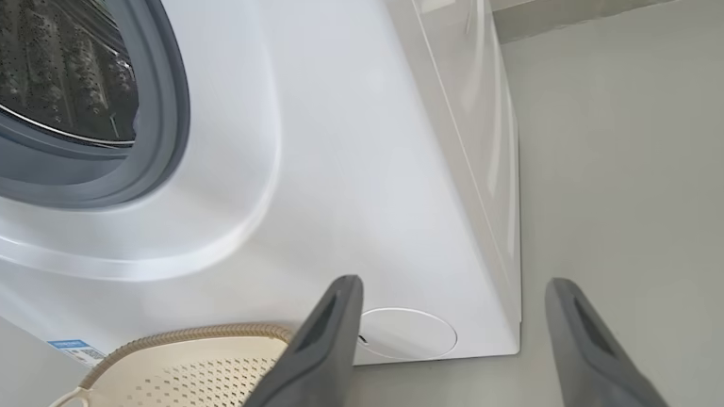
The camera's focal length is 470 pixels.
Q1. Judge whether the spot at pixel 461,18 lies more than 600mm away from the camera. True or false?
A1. false

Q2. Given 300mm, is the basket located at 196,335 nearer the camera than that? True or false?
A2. false

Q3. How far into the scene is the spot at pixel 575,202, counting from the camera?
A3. 578mm

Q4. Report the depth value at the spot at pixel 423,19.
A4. 275mm

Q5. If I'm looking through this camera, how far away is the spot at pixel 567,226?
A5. 558mm

